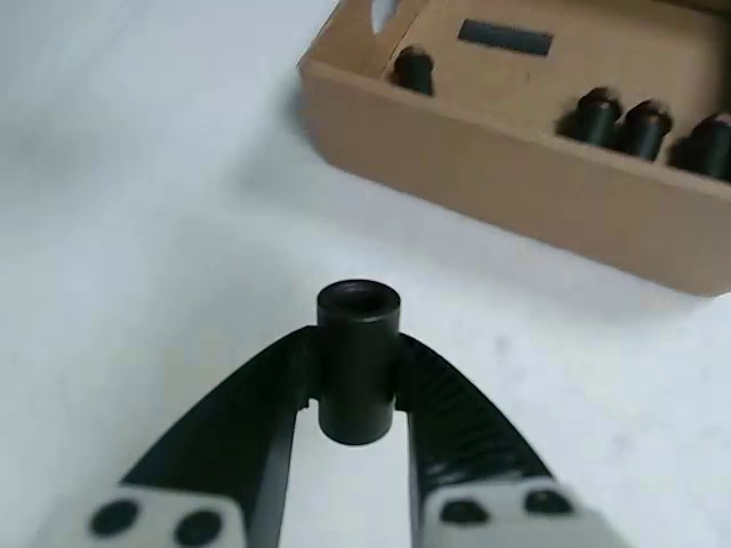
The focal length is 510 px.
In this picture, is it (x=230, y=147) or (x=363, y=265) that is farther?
(x=230, y=147)

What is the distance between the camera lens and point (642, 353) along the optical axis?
207 mm

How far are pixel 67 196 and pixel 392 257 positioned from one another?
166 millimetres

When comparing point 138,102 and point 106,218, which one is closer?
point 106,218

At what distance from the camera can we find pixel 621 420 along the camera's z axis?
0.196 m

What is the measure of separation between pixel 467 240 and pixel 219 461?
0.555 feet

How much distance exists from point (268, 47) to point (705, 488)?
0.295m

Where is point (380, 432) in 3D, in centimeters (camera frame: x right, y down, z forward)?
(0.1, 4.1, 13.2)

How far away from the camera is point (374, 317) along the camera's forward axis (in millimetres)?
117

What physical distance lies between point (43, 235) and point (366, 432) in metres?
0.206

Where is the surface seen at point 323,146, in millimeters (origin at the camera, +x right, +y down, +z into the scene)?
(-24, -58, 236)

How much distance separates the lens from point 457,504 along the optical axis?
0.077 meters

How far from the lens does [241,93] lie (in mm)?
282

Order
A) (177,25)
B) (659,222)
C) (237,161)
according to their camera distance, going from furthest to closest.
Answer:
(177,25) → (237,161) → (659,222)

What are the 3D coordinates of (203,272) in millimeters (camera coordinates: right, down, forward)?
(-78, -1, 235)

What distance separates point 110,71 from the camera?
0.295 metres

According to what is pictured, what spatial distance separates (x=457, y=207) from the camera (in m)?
0.233

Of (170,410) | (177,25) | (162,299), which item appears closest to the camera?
(170,410)

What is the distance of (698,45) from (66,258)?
13.30 inches

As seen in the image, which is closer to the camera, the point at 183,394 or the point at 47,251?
the point at 183,394

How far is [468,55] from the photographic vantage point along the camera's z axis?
0.280 meters

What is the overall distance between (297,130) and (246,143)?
2.7 centimetres

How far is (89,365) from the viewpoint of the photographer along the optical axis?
21.9 cm
